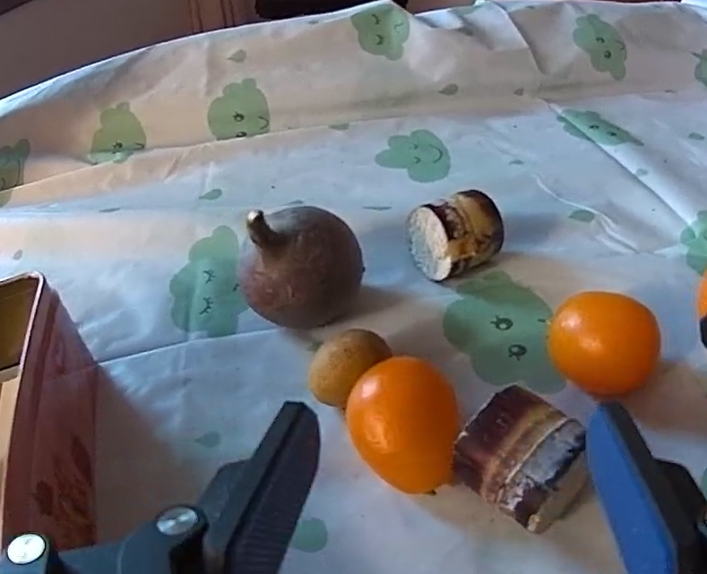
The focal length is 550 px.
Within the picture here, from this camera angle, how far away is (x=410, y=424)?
148 millimetres

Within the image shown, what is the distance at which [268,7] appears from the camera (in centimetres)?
187.0

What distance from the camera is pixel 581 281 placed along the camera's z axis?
0.716 ft

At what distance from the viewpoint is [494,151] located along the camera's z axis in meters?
0.317

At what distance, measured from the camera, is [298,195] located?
0.986ft

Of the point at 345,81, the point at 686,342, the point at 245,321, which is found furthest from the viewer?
the point at 345,81

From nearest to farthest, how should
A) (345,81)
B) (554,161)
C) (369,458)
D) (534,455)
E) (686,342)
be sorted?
(534,455)
(369,458)
(686,342)
(554,161)
(345,81)

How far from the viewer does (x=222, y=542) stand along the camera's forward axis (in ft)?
0.242

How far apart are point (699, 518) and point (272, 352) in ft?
0.549

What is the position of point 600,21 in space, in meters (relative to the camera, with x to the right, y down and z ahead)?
(0.197, -0.223, 0.382)

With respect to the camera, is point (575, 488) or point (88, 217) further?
point (88, 217)

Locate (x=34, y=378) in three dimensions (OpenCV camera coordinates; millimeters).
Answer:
(-105, 29, 156)

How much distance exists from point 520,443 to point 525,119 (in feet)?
0.911

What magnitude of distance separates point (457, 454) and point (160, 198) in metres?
0.245

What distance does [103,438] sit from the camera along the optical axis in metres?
0.187

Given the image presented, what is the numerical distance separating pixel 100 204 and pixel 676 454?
1.063 ft

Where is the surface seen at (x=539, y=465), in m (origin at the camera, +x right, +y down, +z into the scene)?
(0.045, 0.045, 0.126)

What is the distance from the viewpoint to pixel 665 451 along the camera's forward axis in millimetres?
151

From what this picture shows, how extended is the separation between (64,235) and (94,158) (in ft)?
0.280

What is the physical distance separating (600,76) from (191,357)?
1.173 ft

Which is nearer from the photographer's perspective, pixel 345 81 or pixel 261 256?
pixel 261 256

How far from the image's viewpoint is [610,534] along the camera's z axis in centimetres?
13.4

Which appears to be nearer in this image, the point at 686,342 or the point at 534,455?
the point at 534,455
